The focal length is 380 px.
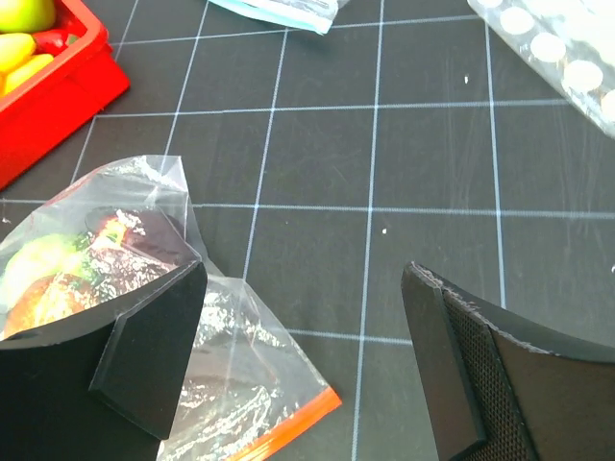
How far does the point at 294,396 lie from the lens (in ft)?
0.924

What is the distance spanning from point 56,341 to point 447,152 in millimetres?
327

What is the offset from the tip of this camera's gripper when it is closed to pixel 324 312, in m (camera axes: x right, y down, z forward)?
(0.015, 0.048, 0.154)

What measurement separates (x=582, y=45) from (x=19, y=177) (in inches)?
23.16

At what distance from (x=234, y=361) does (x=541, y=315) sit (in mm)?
231

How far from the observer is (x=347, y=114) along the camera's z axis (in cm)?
36.5

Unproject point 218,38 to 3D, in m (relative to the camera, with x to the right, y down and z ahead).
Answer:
(-0.105, -0.222, 0.434)

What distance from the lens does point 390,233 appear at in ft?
1.036

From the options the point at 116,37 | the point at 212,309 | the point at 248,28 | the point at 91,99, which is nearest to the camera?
the point at 212,309

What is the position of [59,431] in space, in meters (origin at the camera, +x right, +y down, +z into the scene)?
(-0.046, 0.037, 0.068)

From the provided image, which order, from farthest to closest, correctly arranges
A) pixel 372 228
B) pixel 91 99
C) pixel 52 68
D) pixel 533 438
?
pixel 91 99, pixel 52 68, pixel 372 228, pixel 533 438

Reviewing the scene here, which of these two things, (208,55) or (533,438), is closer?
(533,438)

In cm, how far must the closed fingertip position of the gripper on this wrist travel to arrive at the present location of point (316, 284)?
16.6

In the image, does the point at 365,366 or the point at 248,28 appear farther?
the point at 248,28

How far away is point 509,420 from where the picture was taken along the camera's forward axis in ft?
0.231

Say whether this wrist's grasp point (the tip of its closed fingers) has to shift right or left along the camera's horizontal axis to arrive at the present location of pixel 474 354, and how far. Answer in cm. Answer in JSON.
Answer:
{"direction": "right", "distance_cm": 4.1}

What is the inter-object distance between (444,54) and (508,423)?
377 millimetres

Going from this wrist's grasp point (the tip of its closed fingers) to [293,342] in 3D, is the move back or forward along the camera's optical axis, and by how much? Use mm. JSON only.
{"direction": "forward", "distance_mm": 148}

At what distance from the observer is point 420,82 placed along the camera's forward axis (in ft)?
1.190

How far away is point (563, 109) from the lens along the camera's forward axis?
326mm

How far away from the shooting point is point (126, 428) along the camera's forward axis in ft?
0.290

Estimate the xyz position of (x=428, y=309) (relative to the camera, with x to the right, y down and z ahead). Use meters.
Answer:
(0.038, 0.026, 0.120)

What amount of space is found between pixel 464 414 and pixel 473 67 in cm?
35.5

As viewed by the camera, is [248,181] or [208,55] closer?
[248,181]

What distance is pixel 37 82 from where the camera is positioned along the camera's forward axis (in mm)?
349

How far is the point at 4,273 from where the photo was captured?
0.965 feet
